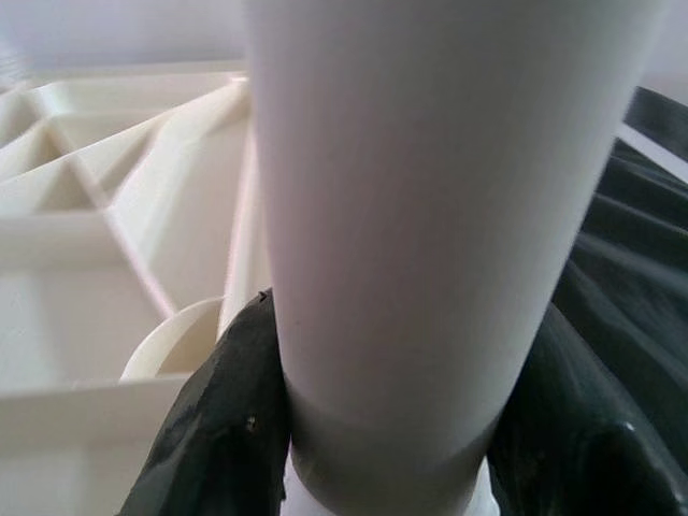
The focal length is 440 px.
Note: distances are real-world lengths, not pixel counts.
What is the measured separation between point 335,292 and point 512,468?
3.7cm

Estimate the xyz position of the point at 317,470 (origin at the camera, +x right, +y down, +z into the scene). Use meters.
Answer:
(-0.004, 0.035, 0.069)

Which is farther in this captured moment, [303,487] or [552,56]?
[303,487]

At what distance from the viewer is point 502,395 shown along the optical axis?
6.1cm

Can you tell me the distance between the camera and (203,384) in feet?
0.200

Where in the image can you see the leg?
[441, 215]

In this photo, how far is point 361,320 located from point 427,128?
0.078 ft

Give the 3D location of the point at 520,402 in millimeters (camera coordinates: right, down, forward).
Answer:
(25, 21, 61)

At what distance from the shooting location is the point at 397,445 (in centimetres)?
6.0

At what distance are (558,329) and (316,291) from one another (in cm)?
3.6

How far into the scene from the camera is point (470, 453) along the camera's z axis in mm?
64

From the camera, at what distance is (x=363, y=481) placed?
65 millimetres

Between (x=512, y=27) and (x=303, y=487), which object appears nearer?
(x=512, y=27)

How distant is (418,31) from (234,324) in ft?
0.166

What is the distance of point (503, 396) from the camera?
0.061 metres

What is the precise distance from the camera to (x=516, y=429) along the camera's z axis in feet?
0.200

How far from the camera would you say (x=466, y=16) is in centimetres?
4.3

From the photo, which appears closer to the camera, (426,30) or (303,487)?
(426,30)
